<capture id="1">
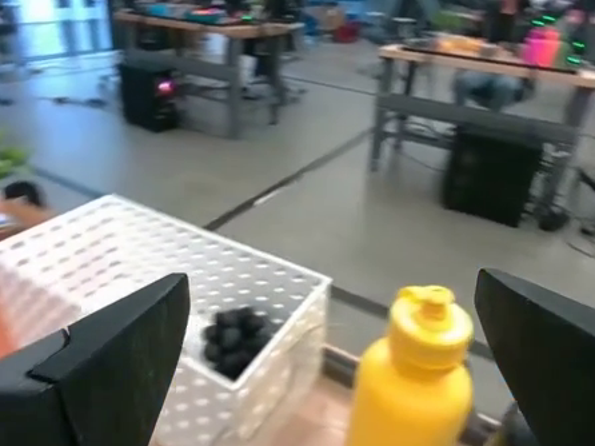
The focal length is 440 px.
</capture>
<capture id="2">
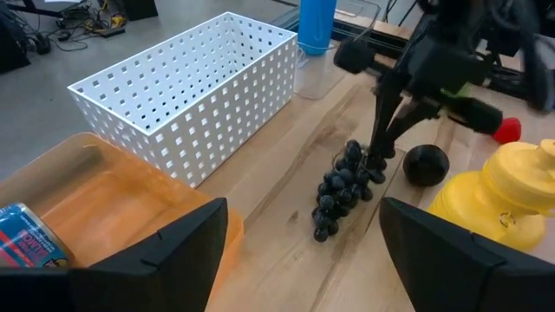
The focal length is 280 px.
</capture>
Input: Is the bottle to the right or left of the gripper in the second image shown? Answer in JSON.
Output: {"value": "right"}
